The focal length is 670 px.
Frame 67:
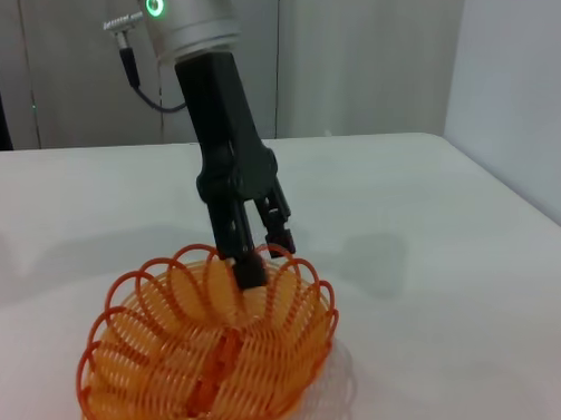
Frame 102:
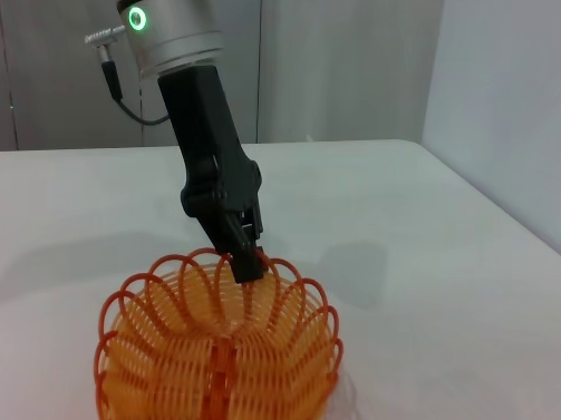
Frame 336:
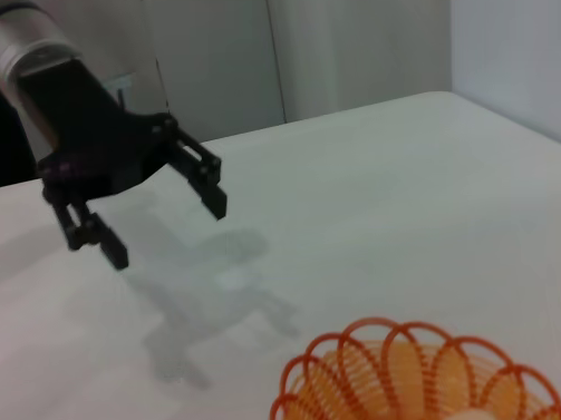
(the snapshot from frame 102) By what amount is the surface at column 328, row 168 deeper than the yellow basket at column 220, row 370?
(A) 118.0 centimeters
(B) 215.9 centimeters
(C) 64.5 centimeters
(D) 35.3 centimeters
D
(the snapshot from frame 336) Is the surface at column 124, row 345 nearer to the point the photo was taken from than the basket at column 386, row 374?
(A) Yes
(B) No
B
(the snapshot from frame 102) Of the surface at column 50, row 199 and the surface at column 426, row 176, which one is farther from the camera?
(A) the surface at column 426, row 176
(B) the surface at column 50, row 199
A
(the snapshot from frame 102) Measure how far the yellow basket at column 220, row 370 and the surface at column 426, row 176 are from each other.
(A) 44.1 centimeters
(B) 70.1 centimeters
A
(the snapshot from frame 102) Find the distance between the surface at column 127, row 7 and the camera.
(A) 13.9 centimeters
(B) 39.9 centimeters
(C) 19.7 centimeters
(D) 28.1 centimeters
B
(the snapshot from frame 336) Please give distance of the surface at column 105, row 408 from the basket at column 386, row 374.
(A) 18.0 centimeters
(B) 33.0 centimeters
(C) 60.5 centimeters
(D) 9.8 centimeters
A
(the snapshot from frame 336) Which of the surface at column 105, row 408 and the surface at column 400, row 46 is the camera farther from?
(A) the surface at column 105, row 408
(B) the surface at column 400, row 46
B
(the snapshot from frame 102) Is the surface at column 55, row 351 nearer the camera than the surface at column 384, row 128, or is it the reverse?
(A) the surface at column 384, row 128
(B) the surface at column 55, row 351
B
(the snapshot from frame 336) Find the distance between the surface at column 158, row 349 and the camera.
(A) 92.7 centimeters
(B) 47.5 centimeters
B
